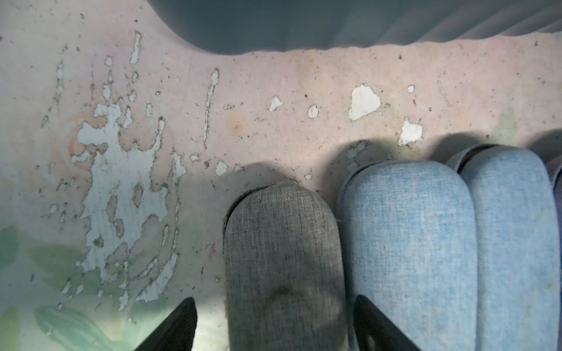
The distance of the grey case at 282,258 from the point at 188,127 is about 8.5 cm.
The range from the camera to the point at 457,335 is 9.1 cm.
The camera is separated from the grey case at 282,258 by 9.1 cm.
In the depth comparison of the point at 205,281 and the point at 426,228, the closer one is the point at 426,228.
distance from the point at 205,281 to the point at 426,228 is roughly 11.9 cm
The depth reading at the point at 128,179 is 11.1 cm.
